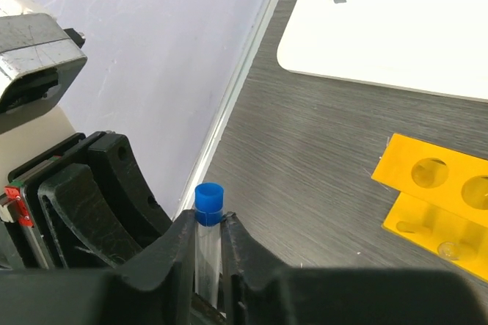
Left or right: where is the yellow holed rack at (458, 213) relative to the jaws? right
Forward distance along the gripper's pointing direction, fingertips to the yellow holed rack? 0.031 meters
